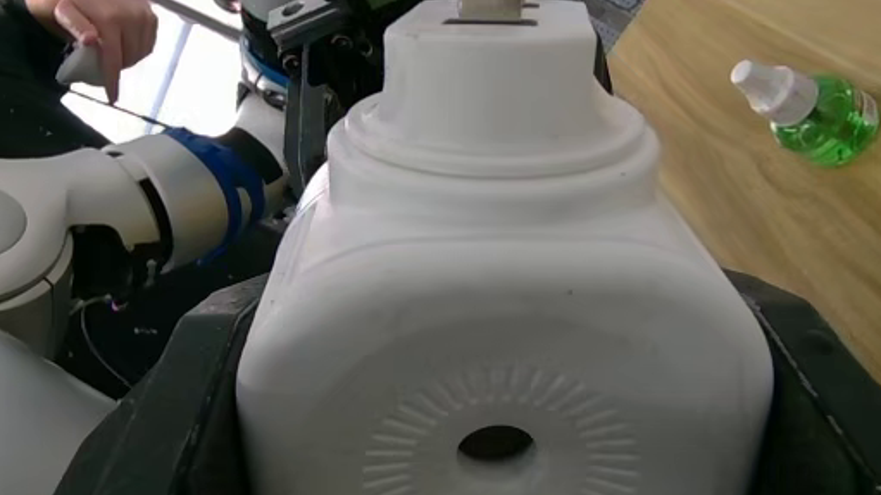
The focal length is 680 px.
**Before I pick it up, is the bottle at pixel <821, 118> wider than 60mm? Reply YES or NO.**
NO.

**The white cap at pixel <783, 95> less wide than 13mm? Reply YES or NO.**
NO.

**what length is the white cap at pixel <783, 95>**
46mm.

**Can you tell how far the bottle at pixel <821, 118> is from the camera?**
334mm.

